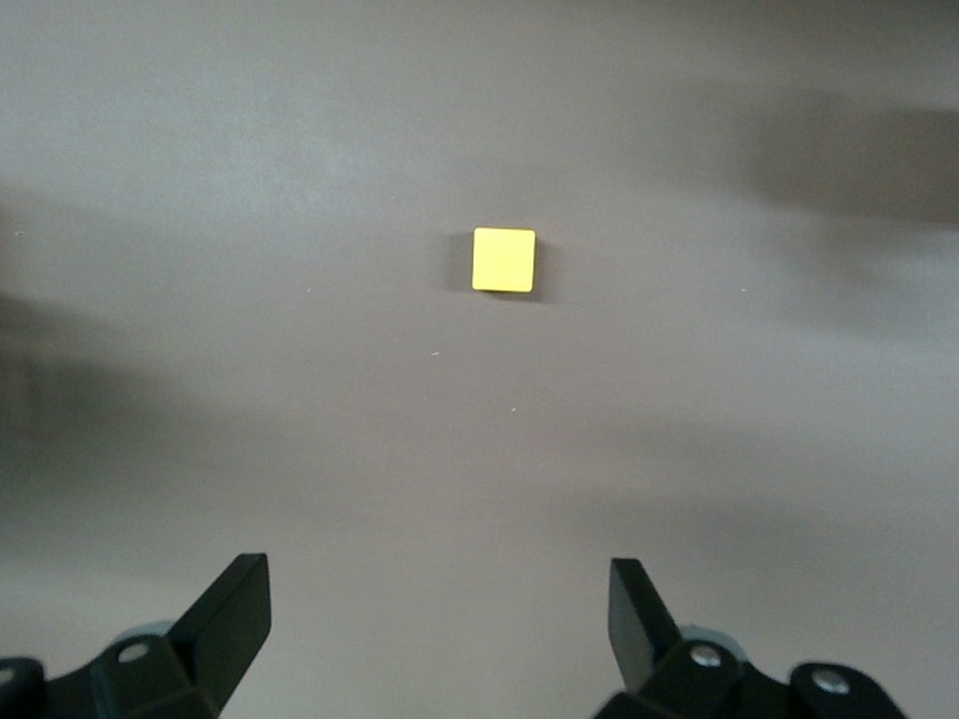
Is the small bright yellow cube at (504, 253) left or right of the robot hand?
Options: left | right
right
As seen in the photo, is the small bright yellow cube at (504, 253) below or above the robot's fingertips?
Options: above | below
above
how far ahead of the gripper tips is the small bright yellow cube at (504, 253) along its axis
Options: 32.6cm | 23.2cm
32.6cm
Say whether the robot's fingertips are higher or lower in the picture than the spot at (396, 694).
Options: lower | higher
higher
